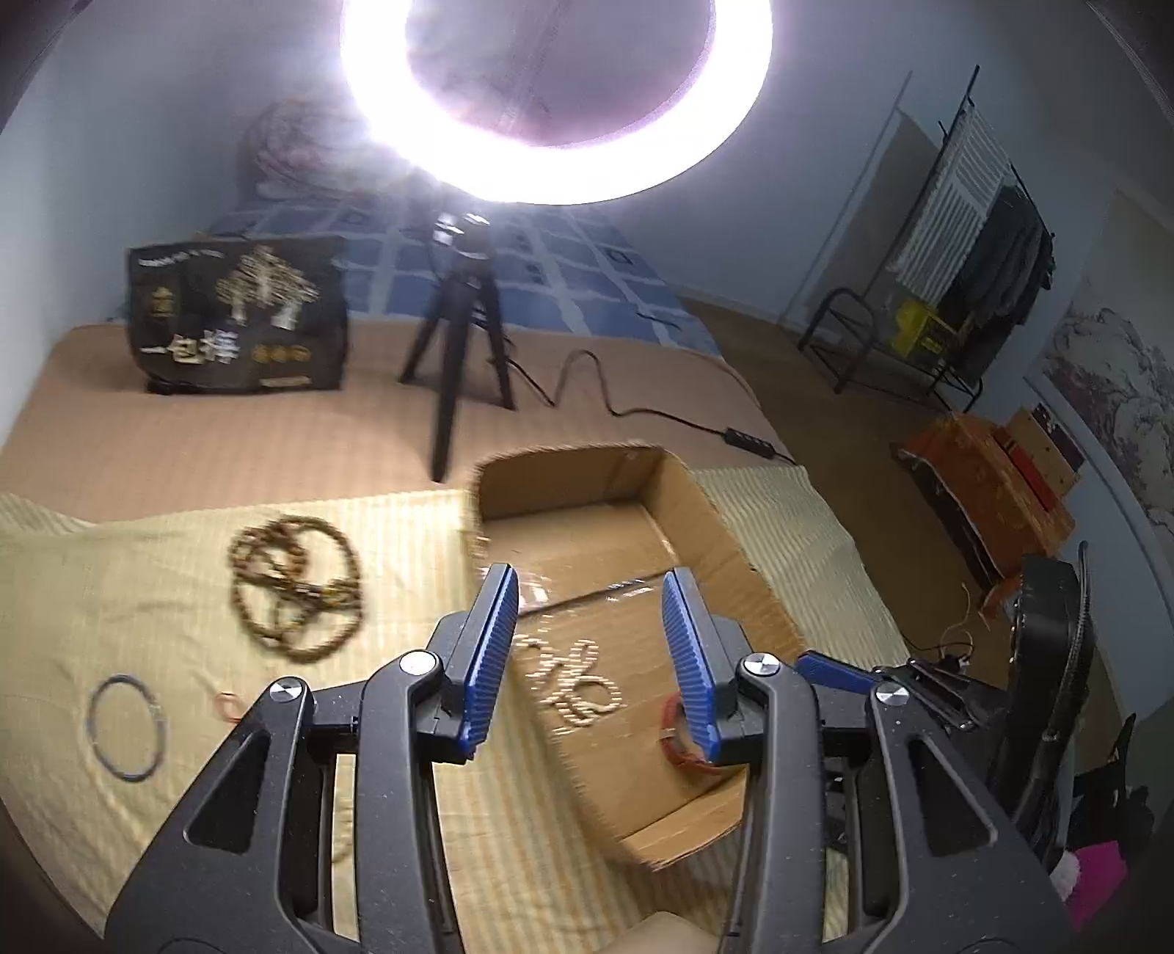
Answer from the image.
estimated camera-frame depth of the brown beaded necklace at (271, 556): 24.9 centimetres.
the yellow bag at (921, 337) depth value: 166.5 centimetres.
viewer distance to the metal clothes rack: 183.5 centimetres.
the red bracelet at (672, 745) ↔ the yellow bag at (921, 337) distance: 223.4 centimetres.
